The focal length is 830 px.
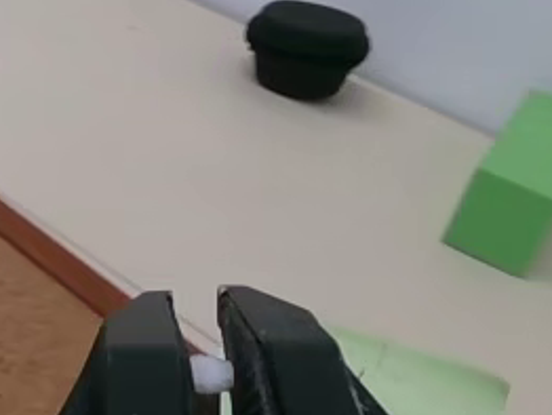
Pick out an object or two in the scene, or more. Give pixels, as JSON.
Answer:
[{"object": "white pushpin", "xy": [209, 373]}]

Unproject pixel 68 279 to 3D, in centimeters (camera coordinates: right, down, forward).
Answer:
(-8.3, 2.9, 32.6)

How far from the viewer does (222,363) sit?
91 millimetres

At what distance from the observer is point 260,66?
1.963 feet

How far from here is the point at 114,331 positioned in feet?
0.267

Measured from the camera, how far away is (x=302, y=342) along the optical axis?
0.263 feet

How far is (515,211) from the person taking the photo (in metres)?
0.455

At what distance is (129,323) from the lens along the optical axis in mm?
84

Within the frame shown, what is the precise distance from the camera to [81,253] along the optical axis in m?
0.366

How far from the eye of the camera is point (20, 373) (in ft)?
0.896
